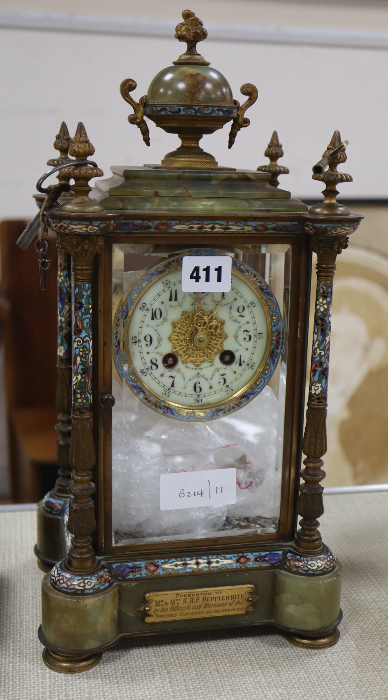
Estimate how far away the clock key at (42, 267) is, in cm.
101.4
